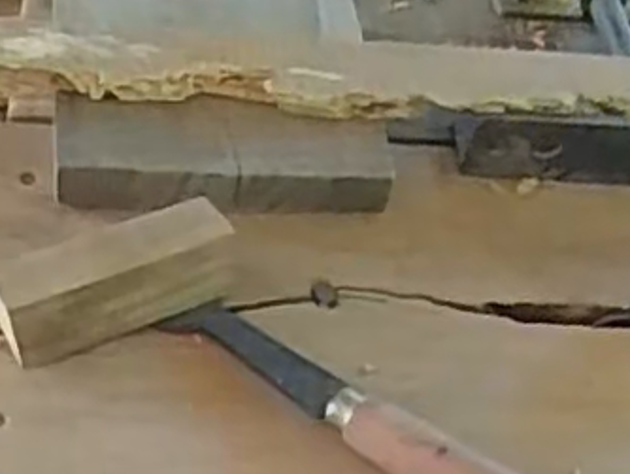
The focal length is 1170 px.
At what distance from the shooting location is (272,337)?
0.632 meters

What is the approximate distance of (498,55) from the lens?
72.8 cm

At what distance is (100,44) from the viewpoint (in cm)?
69.3

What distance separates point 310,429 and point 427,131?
0.755ft

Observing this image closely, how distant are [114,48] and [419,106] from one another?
0.610 feet

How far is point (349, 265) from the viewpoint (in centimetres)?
67.4

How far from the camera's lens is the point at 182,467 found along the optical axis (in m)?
0.567

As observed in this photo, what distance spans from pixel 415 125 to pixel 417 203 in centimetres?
4.7

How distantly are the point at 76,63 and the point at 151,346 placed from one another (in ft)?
0.598

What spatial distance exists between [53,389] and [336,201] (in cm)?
20.2

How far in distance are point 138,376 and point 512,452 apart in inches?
7.72

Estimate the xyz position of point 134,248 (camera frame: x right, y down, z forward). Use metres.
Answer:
(-0.092, 0.006, 0.594)

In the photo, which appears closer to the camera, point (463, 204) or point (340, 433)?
point (340, 433)

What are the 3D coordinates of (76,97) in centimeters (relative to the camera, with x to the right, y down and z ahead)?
(-14.2, -8.3, 68.7)

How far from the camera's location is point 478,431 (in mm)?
614

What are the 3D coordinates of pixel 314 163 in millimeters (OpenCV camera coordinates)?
(-1, -43, 679)

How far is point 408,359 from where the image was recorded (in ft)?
2.099

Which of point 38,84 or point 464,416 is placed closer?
point 464,416

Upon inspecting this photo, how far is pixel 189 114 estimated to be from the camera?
2.271 feet

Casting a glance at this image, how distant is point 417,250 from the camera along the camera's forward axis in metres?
0.688

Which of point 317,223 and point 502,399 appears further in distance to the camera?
point 317,223
